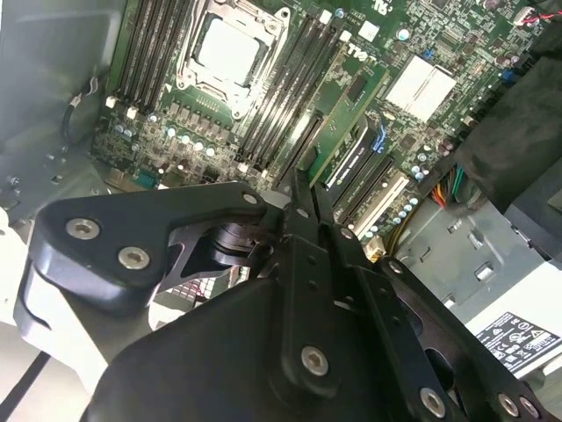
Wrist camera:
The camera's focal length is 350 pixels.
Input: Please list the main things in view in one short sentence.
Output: A robotic gripper, a circuit board with slots and a processor socket, some wires, and a metal case are visible.
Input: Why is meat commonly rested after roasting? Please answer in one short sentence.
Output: Resting helps the meat retain its juices when it is carved.
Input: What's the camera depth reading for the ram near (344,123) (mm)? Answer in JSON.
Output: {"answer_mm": 166}
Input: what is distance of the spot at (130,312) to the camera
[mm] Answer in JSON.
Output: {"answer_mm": 73}
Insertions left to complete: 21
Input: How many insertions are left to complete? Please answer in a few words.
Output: 21 insertions
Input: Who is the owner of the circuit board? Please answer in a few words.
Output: The photo cannot show that.
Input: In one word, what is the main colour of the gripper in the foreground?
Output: Black
